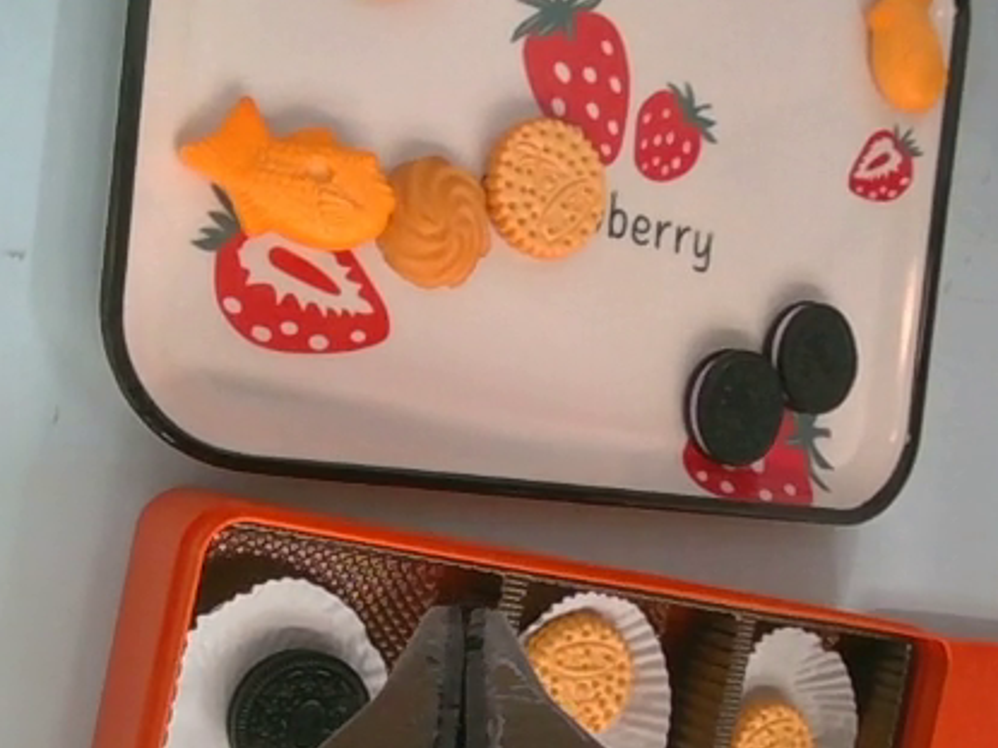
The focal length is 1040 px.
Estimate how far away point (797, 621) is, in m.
0.395
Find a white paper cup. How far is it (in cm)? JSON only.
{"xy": [282, 616], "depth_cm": 32.3}
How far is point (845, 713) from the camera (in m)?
0.444
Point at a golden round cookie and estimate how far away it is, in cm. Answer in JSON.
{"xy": [544, 171], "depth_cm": 35.3}
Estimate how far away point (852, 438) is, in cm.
46.1
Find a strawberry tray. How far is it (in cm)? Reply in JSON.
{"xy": [679, 39], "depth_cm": 39.0}
